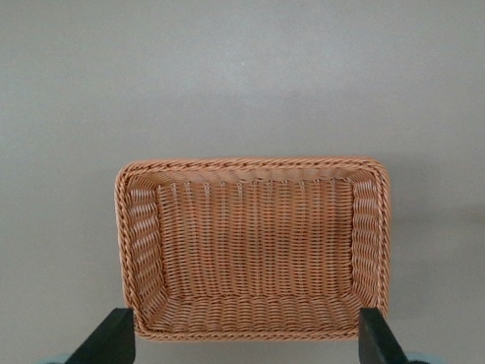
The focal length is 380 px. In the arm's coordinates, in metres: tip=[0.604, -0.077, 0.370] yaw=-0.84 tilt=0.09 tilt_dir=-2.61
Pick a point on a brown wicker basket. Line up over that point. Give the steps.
Brown wicker basket: pixel (249, 168)
Going straight down, the gripper lands at: (268, 173)
Gap right in the picture ≈ -0.023 m
Gap up in the picture ≈ 0.011 m
Picture right, in the arm's axes = (cos(yaw), sin(yaw)) = (cos(-0.84), sin(-0.84)) = (0.667, -0.745)
Picture up, in the arm's axes = (-sin(yaw), cos(yaw)) = (0.745, 0.667)
Move = gap right × picture right + gap up × picture up = -0.023 × (0.667, -0.745) + 0.011 × (0.745, 0.667) = (-0.007, 0.024) m
Target = tip + move = (0.604, -0.077) + (-0.007, 0.024) = (0.597, -0.053) m
Length of the move = √((-0.007)² + 0.024²) = 0.025 m
Lined up already (within 0.02 m)? 0.025 ≥ 0.02, so no
